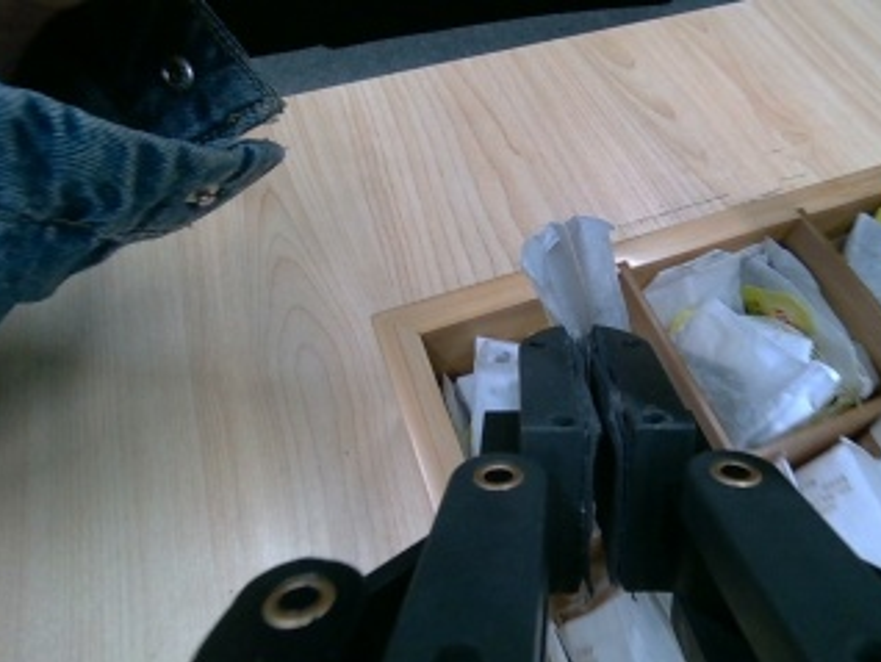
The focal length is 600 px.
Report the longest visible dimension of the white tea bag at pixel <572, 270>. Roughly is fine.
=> ~2 cm
